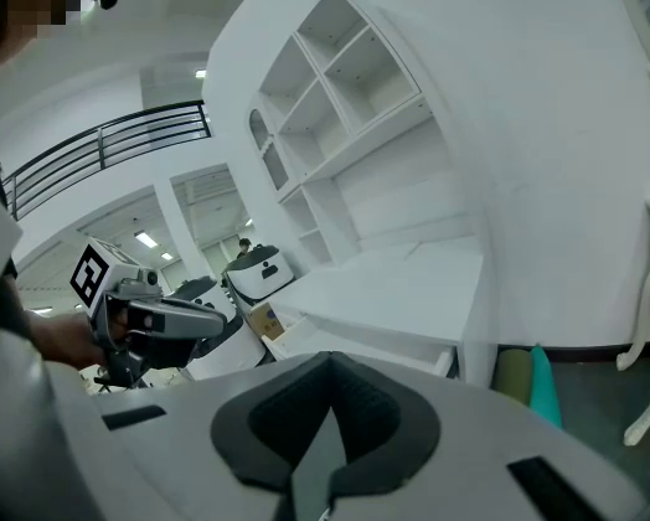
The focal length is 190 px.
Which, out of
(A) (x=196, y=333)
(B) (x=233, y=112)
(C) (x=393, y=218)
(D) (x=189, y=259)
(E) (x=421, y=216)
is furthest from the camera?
(D) (x=189, y=259)

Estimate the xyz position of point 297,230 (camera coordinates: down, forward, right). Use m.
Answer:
(-0.202, 1.232, -0.186)

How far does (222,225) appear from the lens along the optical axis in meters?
4.330

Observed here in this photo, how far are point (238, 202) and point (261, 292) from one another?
3.634m

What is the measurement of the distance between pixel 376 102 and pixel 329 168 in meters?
0.382

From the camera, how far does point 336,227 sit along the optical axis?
1065 mm

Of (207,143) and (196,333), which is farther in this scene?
(207,143)

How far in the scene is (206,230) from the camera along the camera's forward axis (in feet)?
13.618

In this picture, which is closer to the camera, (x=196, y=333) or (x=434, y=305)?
(x=196, y=333)

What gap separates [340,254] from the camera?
106.1cm

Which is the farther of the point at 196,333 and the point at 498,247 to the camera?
the point at 498,247

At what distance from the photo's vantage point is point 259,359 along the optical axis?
57.32 inches

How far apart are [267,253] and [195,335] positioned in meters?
1.611

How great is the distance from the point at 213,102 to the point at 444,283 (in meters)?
3.185

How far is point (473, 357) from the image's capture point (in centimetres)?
33.8

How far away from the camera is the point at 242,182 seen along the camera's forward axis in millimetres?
2100

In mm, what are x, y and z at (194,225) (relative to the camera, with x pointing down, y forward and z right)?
(-855, 4006, -3172)

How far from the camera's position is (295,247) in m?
1.783

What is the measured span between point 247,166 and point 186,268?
53.31 inches

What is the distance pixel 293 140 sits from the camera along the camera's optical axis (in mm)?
947

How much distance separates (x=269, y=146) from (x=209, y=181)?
2372 millimetres

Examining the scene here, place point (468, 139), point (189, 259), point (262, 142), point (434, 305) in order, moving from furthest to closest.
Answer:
point (189, 259) → point (262, 142) → point (468, 139) → point (434, 305)

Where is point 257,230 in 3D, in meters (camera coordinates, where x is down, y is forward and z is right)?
(-0.393, 2.346, -0.877)
